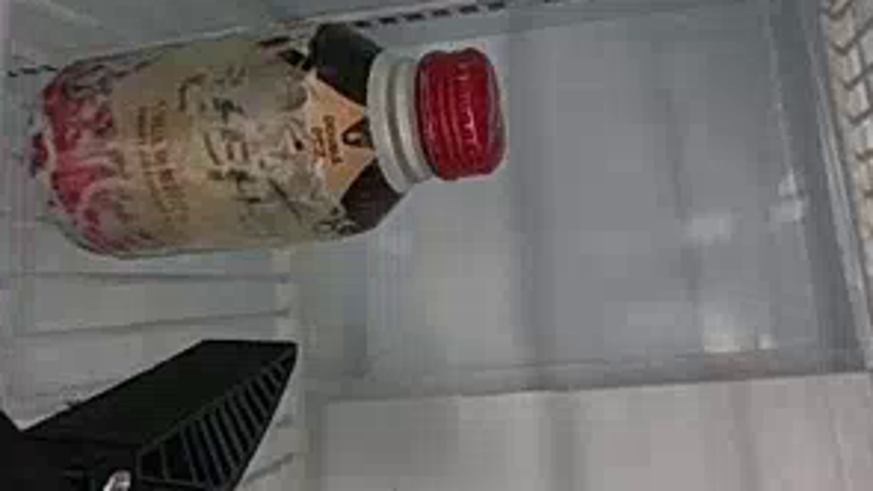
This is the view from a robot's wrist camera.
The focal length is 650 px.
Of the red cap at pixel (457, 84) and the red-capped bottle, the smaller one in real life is the red cap.
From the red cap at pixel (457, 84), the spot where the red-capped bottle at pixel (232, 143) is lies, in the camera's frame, 5.8 centimeters left, 1.6 centimeters down and 0.8 centimeters back.
